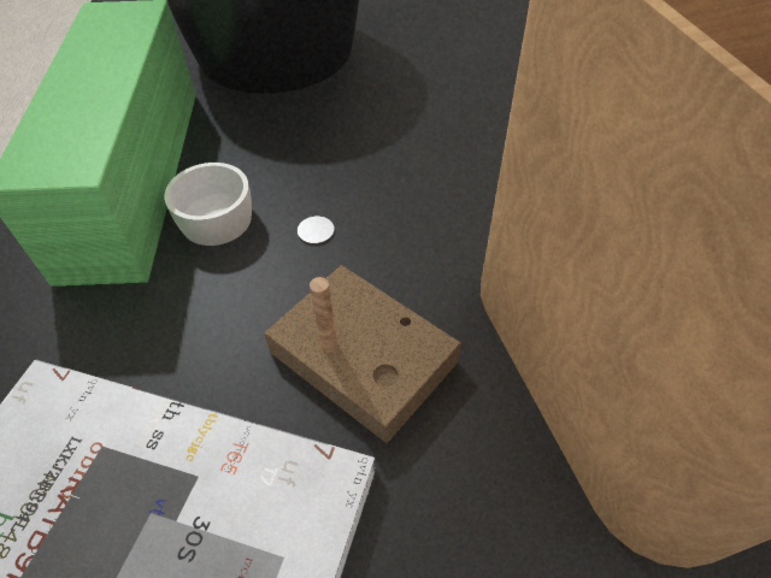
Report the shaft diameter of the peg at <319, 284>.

approximately 9 millimetres

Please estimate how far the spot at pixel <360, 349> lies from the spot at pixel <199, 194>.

approximately 183 millimetres

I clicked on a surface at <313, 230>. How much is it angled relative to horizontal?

approximately 0°

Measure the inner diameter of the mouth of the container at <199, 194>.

approximately 48 millimetres

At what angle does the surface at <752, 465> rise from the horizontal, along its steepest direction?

approximately 90°

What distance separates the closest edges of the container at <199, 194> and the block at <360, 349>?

approximately 81 millimetres

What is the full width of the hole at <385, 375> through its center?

approximately 13 millimetres

